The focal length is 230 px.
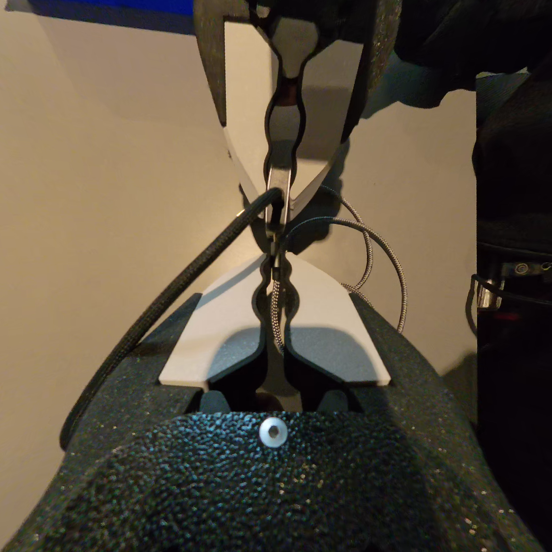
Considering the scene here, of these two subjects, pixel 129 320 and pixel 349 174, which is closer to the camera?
pixel 129 320

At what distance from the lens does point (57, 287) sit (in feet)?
0.694

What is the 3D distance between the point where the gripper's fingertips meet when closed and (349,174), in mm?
150

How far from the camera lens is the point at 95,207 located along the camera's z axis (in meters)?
0.223

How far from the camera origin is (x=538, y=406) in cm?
16.3

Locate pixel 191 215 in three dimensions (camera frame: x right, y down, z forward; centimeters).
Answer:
(-8.2, -5.9, 22.5)

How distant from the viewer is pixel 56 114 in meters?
0.236

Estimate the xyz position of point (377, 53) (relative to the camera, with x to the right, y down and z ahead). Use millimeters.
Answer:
(48, -106, 110)

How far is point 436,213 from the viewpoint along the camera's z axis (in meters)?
0.230

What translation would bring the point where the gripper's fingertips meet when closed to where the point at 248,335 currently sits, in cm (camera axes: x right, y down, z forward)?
(-0.9, 3.0, -6.6)

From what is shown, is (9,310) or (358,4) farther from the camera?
(9,310)

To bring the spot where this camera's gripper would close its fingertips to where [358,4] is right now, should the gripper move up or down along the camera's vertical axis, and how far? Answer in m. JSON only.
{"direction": "up", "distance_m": 0.110}

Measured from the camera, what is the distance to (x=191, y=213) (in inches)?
8.86

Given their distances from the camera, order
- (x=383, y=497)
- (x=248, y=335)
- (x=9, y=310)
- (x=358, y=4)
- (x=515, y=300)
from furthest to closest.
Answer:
(x=9, y=310) → (x=515, y=300) → (x=358, y=4) → (x=248, y=335) → (x=383, y=497)

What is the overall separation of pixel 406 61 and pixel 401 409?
327 mm

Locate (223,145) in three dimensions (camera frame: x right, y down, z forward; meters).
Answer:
(-0.053, -0.134, 0.236)

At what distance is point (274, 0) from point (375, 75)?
5.6cm

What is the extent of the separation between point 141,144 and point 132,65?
9.4 cm

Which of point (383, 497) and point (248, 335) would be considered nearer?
point (383, 497)

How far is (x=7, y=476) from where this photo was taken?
0.188 meters

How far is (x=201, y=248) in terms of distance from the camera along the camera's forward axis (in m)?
0.220

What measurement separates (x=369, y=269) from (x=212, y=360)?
0.606ft

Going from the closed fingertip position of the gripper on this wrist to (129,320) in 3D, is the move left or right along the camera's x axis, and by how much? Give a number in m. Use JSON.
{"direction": "left", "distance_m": 0.132}

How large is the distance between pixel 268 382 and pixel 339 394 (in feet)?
0.518

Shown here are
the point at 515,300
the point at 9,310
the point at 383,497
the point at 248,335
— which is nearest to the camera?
the point at 383,497

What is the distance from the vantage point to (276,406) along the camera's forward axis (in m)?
0.201

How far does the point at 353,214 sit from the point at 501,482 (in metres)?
0.252
